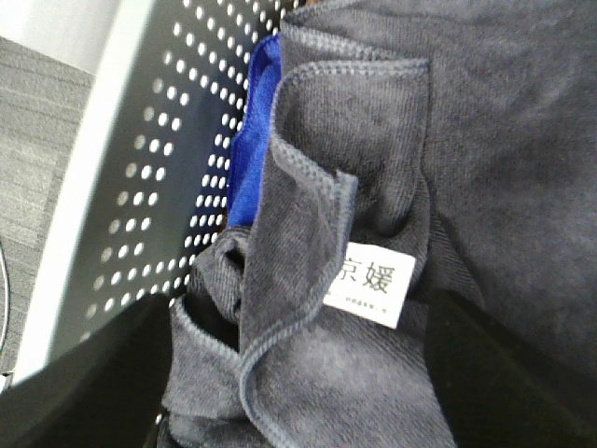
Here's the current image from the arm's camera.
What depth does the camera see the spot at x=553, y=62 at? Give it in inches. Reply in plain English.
Roughly 6.9 inches.
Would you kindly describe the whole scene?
Dark grey fabric items with stitched edges lie in a grey plastic basket with many small holes, and a white tag with dark printed characters is attached to the fabric. A bit of bright blue material shows near the basket's wall. Dark, blurry gripper fingers appear at the lower left and lower right, and a grey surface is visible outside the basket.
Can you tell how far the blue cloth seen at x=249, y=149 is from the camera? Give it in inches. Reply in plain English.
8.8 inches or so.
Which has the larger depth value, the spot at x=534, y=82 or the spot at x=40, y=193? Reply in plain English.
The spot at x=40, y=193, by depth.
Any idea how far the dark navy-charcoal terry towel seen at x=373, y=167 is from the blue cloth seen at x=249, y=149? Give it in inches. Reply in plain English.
My estimate is 2.7 inches.
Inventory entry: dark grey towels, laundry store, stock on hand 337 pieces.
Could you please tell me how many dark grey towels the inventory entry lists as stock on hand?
337 pieces
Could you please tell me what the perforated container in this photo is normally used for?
Holding laundry or household items
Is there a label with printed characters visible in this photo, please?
Yes, there is.
